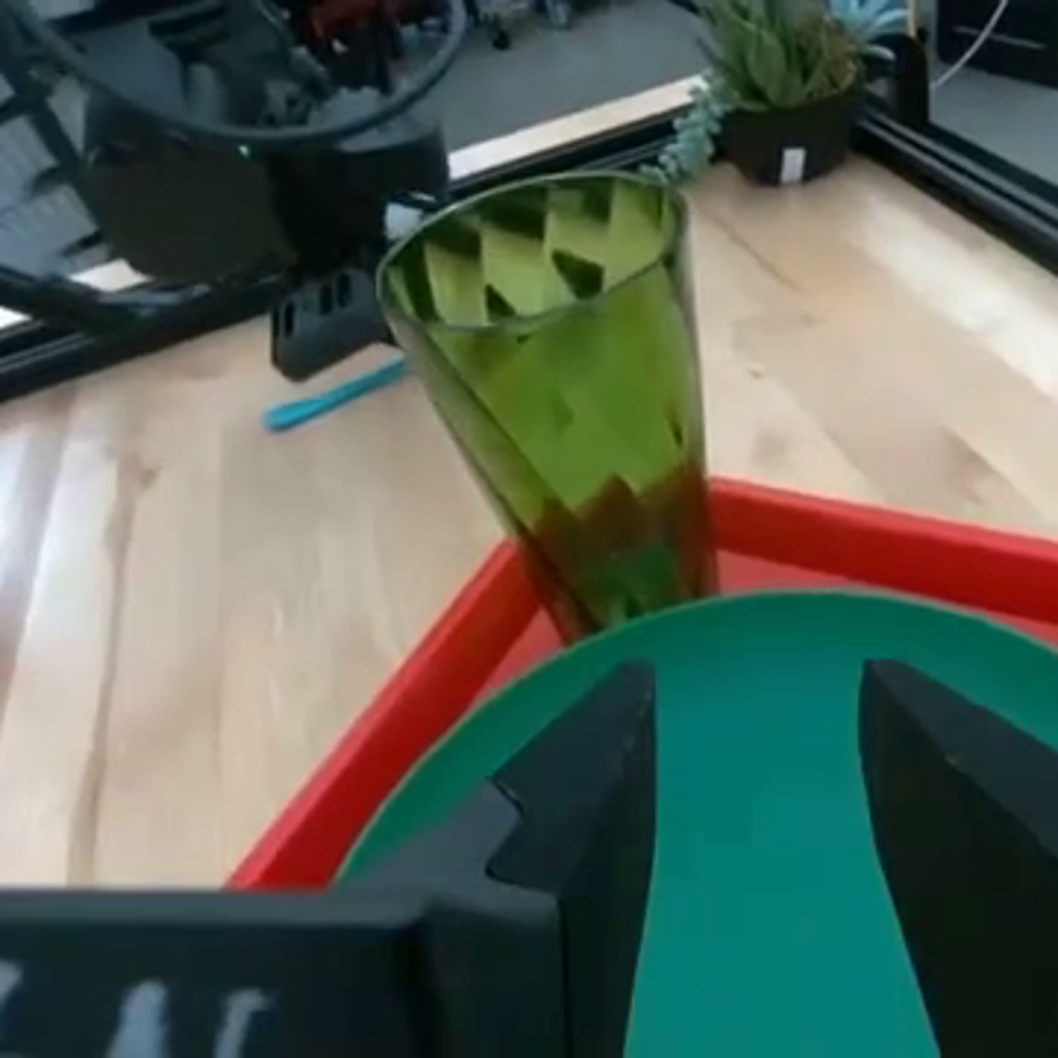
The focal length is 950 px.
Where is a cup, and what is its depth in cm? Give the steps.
Position in the image: (536, 280)
Edges: (509, 185), (655, 611)
Size in the image = sqrt((655 - 509)**2 + (611 - 185)**2) = 450 px
True size ~ 14.4 cm
Depth = focal length * true size / size in the image = 950 * 14.4 / 450 = 30.4 cm
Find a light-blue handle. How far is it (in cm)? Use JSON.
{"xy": [295, 412], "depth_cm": 51.8}
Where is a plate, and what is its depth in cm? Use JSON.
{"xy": [771, 956], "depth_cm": 25.9}
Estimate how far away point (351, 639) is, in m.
0.387
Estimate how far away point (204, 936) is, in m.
0.034
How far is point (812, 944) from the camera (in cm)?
25.9
